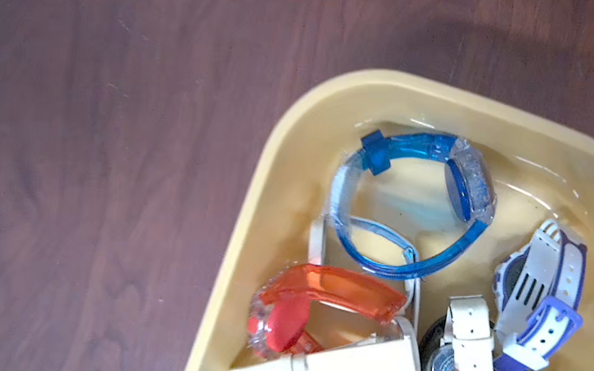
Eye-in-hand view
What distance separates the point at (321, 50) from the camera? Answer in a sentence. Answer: The point at (321, 50) has a depth from the camera of 24.8 cm.
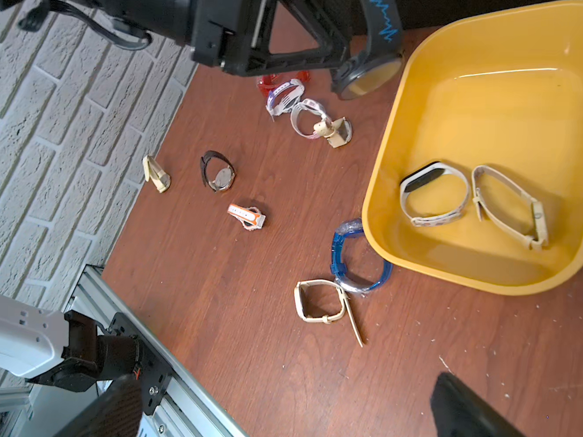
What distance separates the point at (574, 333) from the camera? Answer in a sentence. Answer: The point at (574, 333) has a depth from the camera of 23.2 cm.
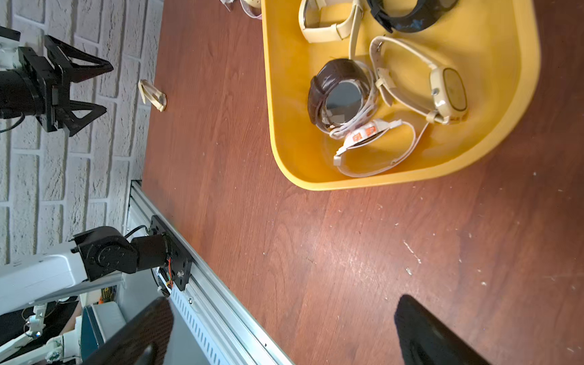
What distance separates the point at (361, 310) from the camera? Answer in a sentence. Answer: The point at (361, 310) has a depth from the camera of 21.5 cm.
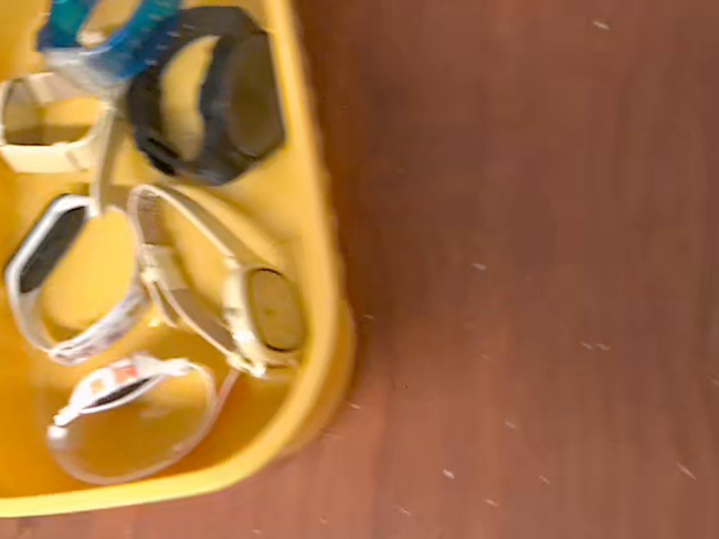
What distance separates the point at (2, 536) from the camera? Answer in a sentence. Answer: The point at (2, 536) has a depth from the camera of 28.6 cm.
